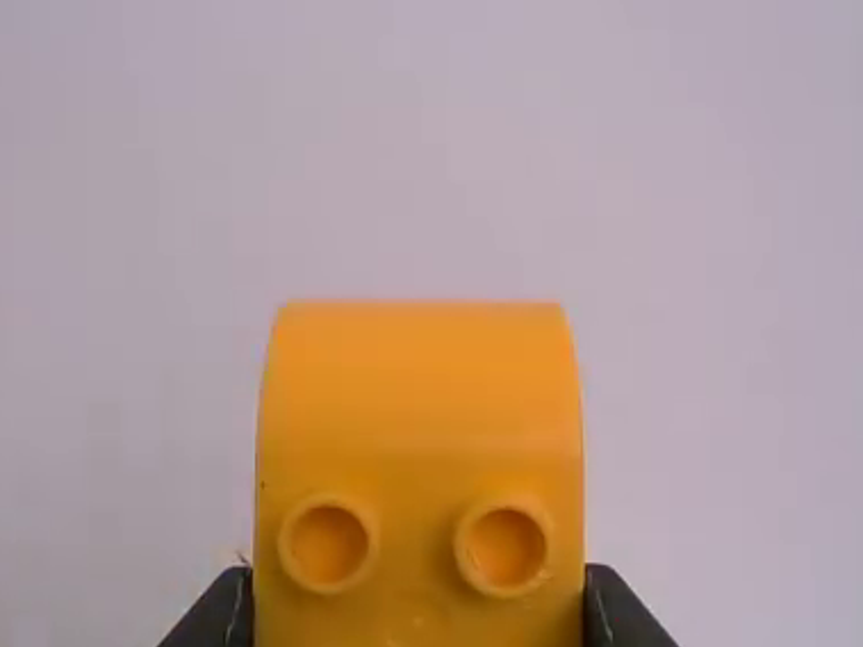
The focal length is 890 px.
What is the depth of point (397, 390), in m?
0.088
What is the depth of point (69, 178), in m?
0.275
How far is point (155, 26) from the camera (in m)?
0.302
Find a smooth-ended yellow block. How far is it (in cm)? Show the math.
Position in the image: (420, 552)
Edges: (256, 569), (581, 569)
Apparent size = 581 - 256 = 325 px
Actual size ≈ 3.1 cm
Distance = focal length × actual size / apparent size = 890 × 3.1 / 325 = 8.5 cm
